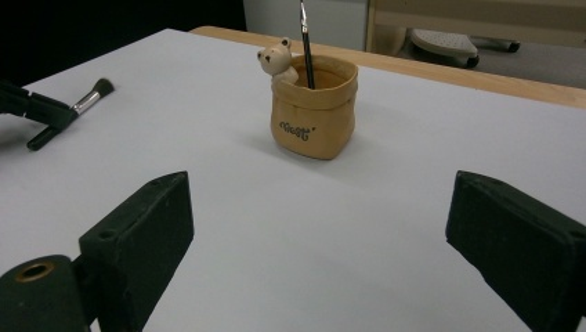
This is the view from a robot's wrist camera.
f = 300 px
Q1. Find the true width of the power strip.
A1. I don't see any power strip in this image.

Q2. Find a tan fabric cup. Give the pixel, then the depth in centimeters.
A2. (314, 112), 25.7cm

